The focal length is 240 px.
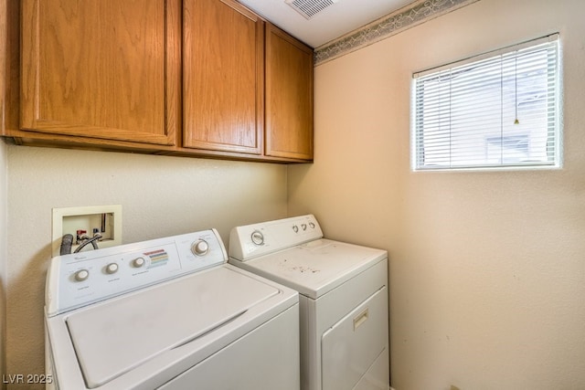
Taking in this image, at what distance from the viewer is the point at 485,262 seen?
1.23m

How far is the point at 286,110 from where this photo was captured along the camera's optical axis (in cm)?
168

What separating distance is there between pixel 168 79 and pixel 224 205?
85cm

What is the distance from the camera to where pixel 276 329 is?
0.88 m

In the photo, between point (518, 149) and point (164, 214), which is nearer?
point (518, 149)

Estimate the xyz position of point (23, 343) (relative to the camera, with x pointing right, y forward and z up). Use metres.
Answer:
(-1.15, 1.03, -0.63)

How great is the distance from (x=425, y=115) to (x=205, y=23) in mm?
1309

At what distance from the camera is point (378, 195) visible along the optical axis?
1.59 m

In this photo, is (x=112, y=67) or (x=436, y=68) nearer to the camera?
(x=112, y=67)

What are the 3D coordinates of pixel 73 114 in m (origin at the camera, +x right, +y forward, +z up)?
(-0.80, 0.88, 0.29)

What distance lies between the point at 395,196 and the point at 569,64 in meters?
0.91

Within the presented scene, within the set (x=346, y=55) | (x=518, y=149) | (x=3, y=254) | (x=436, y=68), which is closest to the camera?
(x=3, y=254)

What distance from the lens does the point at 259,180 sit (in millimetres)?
1923

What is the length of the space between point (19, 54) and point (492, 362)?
2.36 meters

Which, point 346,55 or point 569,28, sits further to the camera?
point 346,55

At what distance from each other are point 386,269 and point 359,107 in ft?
3.57

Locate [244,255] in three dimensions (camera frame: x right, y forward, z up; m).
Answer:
(-0.27, 1.35, -0.34)

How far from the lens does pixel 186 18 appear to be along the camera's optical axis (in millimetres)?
1157

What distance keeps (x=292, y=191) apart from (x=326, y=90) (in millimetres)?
853

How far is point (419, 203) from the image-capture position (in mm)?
1426

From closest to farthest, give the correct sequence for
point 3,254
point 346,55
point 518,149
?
point 3,254, point 518,149, point 346,55

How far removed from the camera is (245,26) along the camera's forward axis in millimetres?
1408

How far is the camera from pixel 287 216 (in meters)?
2.17
